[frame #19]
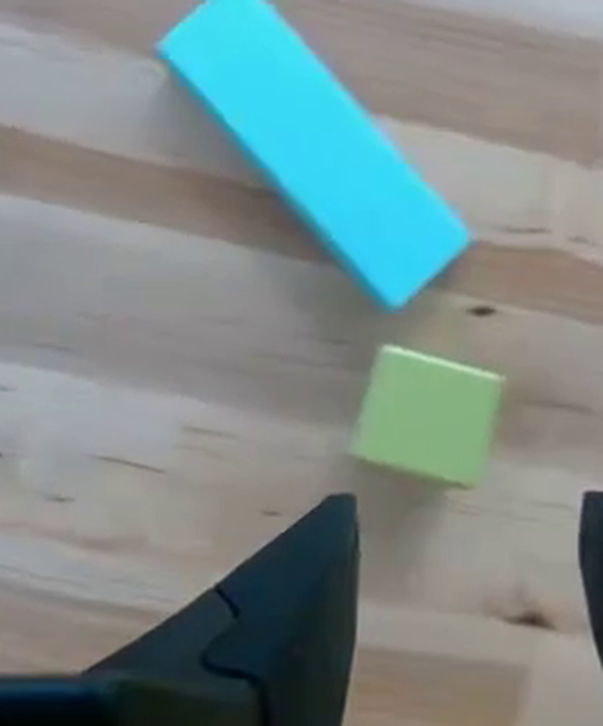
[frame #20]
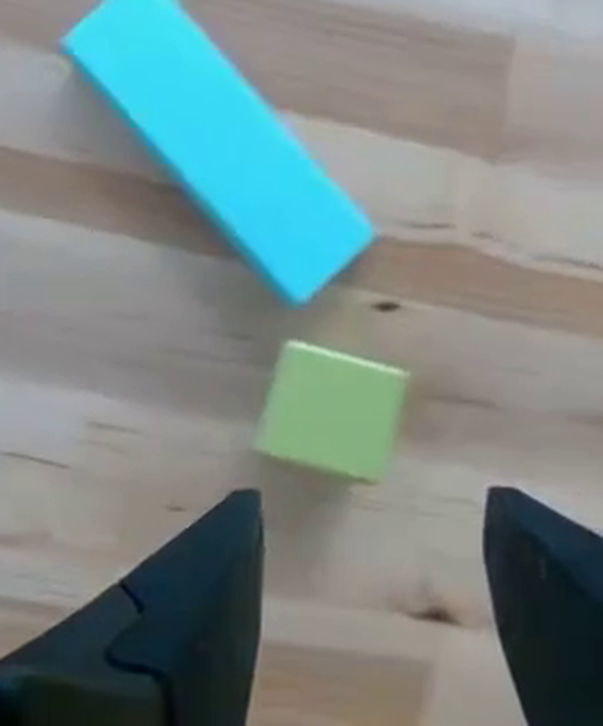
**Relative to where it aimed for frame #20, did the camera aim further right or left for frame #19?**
Left

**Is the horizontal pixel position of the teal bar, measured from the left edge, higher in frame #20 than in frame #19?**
No

